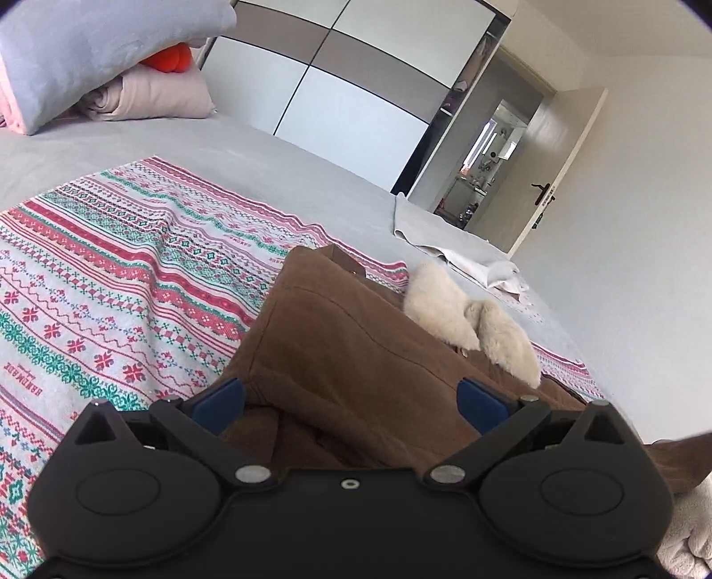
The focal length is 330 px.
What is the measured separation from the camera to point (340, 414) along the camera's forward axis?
0.22 m

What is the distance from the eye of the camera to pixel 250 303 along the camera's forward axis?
1.022 feet

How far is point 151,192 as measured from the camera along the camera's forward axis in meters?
0.39

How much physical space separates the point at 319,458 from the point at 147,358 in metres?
0.13

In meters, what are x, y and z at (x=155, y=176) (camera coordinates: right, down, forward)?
(-0.306, -0.199, 0.438)

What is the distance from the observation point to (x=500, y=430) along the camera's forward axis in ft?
0.25

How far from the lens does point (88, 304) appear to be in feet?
0.65

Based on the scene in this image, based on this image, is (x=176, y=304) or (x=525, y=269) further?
(x=525, y=269)

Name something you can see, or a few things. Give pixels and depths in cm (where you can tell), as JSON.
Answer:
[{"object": "open door", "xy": [556, 169], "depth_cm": 178.8}, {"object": "wardrobe", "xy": [347, 89], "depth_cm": 173.7}, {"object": "brown coat", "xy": [356, 356], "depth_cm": 28.0}, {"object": "grey bed", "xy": [267, 156]}, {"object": "pale cloth", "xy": [450, 245]}, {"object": "patterned blanket", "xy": [111, 276], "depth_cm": 23.6}]

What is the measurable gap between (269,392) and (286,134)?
2051mm

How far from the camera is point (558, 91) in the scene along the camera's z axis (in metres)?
2.01

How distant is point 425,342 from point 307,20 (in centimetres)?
214.9

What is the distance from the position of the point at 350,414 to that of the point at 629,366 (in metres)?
1.52

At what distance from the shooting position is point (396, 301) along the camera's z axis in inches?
16.33

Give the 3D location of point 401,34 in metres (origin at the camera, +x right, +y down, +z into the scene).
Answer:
(0.329, -1.629, 1.536)

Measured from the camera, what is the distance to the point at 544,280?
177.7 centimetres

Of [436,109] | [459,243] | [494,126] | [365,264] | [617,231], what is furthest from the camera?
[494,126]

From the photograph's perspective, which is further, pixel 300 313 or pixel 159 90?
pixel 159 90
